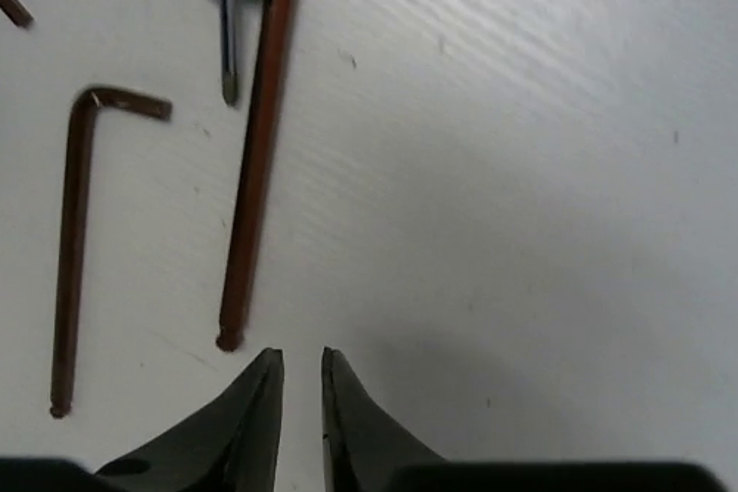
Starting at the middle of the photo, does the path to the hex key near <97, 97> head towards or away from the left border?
Towards.
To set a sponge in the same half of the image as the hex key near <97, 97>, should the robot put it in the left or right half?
Left.
